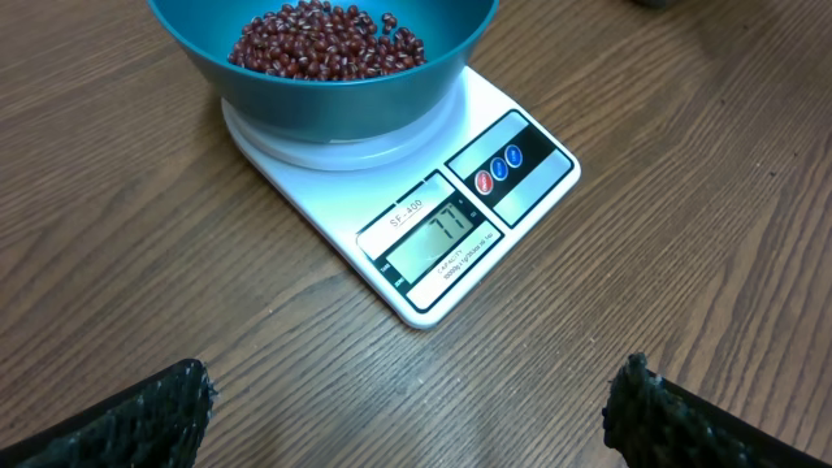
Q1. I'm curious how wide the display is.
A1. 20 millimeters.

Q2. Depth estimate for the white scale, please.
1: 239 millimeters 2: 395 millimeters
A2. 1: 239 millimeters

